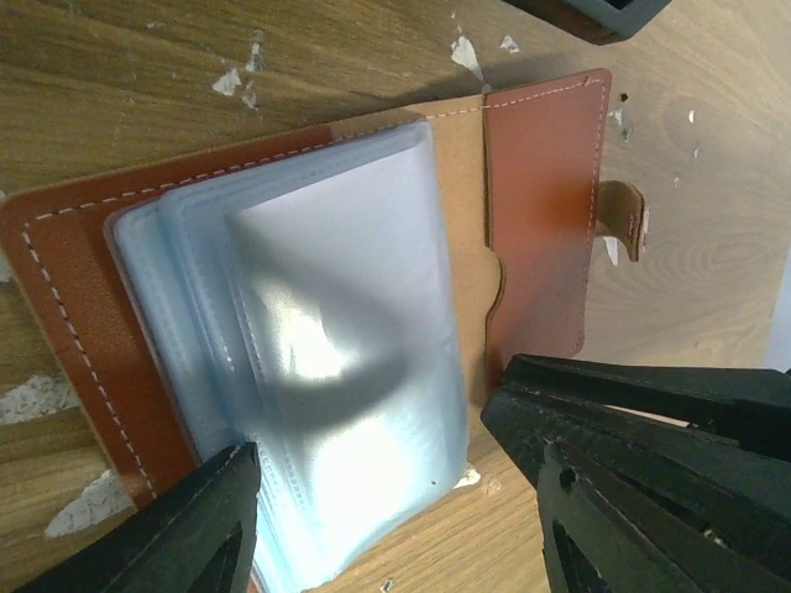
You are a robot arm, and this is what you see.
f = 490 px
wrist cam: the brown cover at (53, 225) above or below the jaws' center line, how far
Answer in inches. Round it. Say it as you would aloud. up two inches
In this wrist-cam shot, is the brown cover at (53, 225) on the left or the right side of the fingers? left
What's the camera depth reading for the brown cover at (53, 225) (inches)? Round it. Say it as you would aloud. three inches
